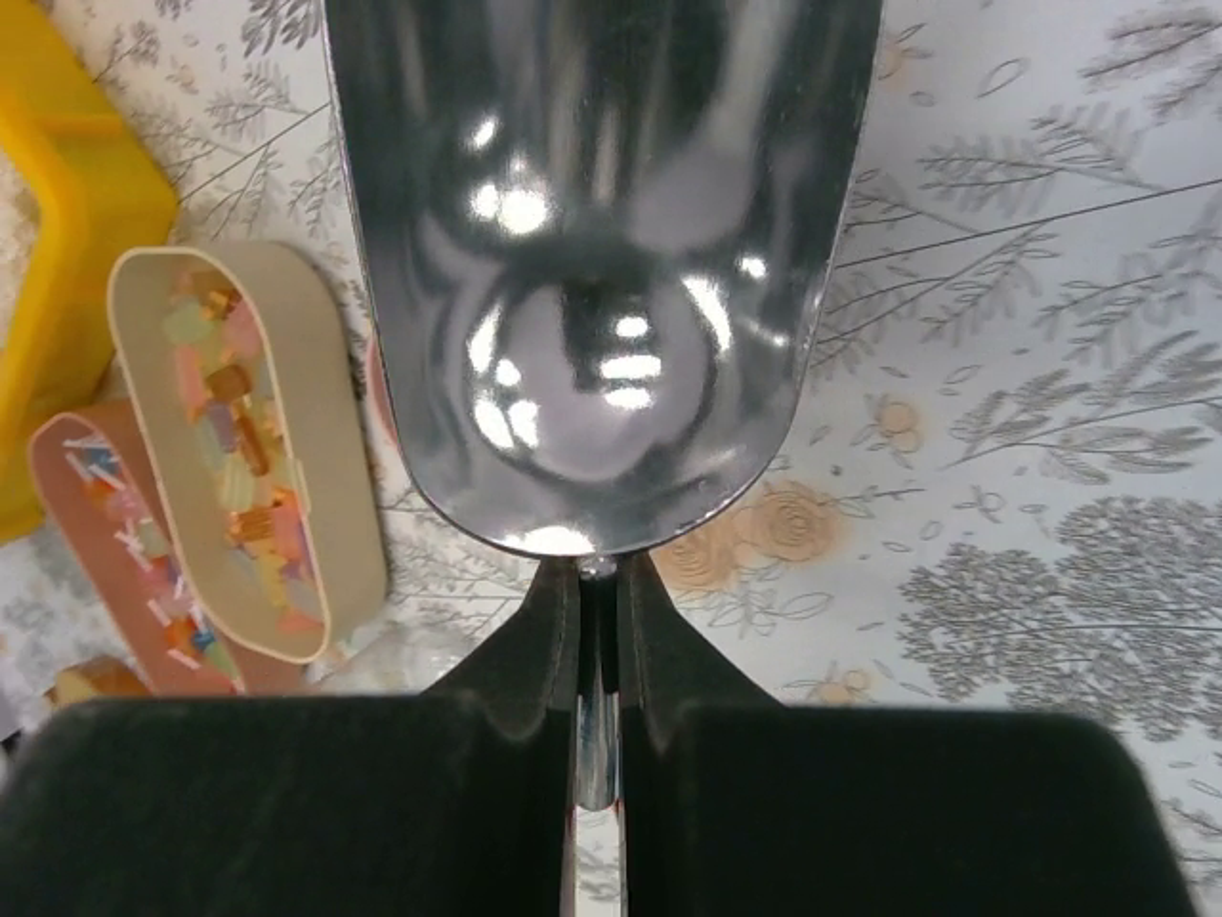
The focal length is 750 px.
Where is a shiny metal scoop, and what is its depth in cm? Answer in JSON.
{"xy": [600, 186], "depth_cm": 8.3}
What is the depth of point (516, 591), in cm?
32.8
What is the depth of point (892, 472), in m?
0.232
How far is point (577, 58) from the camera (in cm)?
7.5
